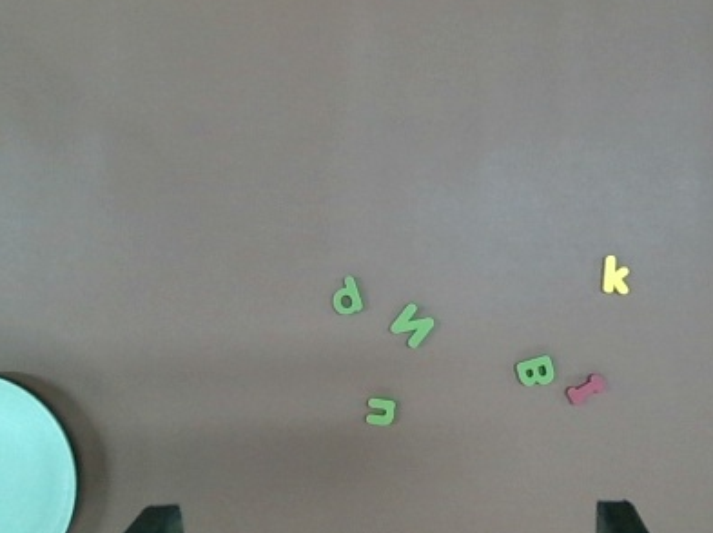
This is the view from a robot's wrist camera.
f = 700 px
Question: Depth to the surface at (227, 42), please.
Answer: About 65.3 centimetres

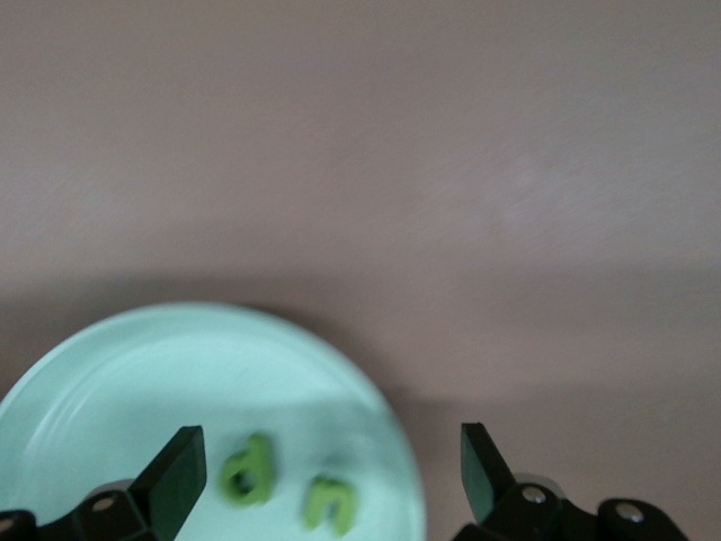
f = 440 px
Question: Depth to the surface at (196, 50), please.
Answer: About 20.3 centimetres

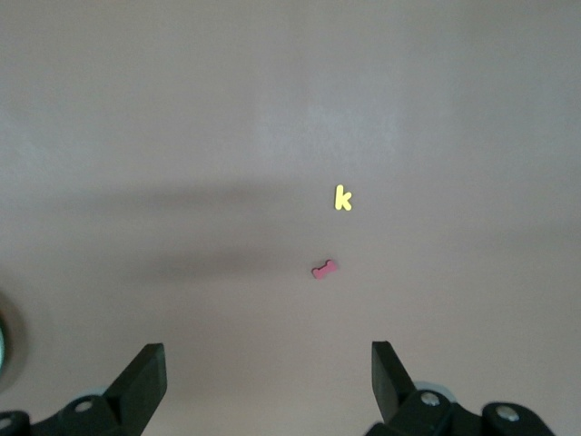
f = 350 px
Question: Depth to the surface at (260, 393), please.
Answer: About 52.8 centimetres

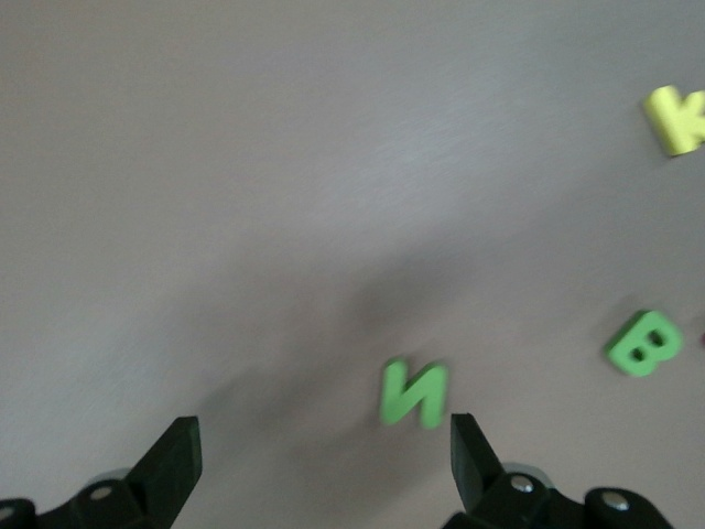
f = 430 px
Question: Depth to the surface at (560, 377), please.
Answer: About 21.8 centimetres

